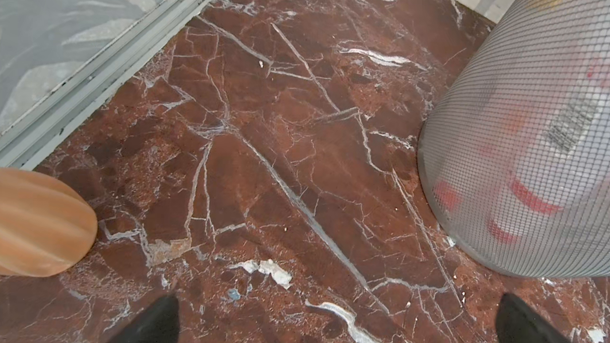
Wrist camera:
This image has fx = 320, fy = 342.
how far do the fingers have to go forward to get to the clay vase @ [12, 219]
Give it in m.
0.079

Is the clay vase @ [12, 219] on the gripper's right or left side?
left

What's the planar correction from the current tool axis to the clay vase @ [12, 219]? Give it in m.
0.177 left, then 0.032 down

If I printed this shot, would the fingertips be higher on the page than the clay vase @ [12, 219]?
no

